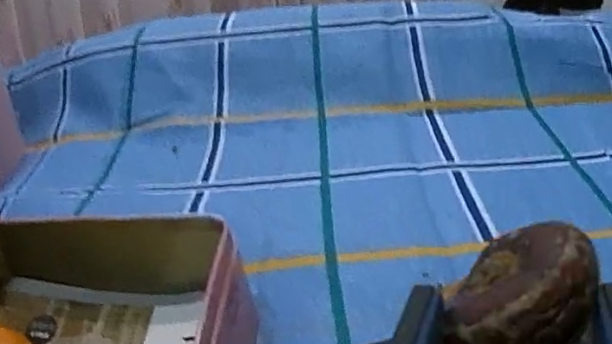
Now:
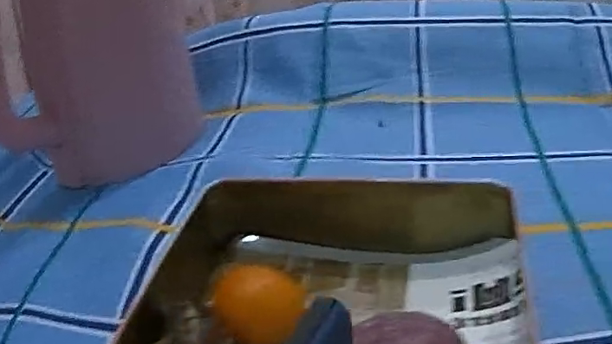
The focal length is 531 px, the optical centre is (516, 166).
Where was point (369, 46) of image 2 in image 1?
[172, 66]
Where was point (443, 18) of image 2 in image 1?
[248, 30]
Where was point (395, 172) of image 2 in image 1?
[160, 206]
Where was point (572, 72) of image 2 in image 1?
[379, 79]
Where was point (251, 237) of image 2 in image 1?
[17, 279]
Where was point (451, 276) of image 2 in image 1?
[187, 321]
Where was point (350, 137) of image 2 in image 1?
[142, 165]
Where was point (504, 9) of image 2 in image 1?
[313, 16]
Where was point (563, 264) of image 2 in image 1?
[309, 305]
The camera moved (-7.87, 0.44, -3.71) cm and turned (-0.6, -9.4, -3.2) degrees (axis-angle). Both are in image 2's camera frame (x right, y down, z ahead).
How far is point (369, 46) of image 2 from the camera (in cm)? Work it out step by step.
Match in image 1: (172, 66)
Lens distortion: too large to triangulate
Depth ≈ 41.3 cm
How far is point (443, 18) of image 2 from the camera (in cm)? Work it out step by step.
Match in image 1: (248, 30)
Lens distortion: too large to triangulate
Depth ≈ 43.2 cm
